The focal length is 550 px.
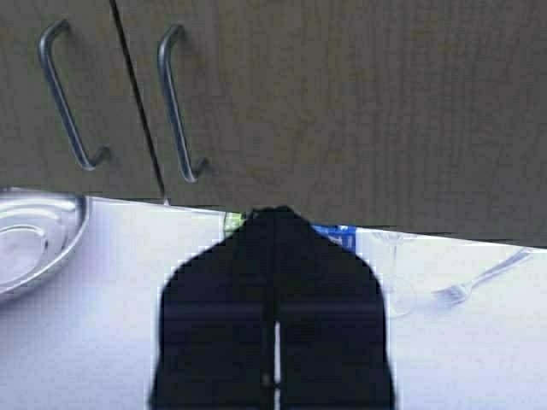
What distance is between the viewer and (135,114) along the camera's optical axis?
356mm

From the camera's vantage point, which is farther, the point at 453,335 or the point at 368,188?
the point at 453,335

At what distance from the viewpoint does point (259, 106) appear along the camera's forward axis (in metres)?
0.33

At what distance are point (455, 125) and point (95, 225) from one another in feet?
2.07

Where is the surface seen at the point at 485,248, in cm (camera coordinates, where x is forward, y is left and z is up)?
(72.5, -24.9, -7.7)

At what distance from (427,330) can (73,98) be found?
0.47 metres

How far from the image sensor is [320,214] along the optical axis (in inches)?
14.59

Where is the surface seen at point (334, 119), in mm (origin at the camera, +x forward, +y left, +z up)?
(323, -22, 42)

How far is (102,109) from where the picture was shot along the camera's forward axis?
361mm

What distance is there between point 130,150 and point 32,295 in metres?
0.43

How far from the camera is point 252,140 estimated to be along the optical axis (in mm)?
345

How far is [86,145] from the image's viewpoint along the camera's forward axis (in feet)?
1.26

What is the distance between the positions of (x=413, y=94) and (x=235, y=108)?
10.6 cm

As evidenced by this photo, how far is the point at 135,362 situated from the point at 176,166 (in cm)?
34.8

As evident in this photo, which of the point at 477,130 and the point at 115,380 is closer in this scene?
the point at 477,130

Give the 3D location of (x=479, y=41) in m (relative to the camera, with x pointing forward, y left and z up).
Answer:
(0.275, -0.092, 0.075)

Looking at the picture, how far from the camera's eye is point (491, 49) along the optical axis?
0.28 meters

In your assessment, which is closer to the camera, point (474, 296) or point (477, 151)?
point (477, 151)

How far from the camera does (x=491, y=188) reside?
330 millimetres

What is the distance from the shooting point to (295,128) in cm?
33.3

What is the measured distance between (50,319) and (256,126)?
0.48 meters
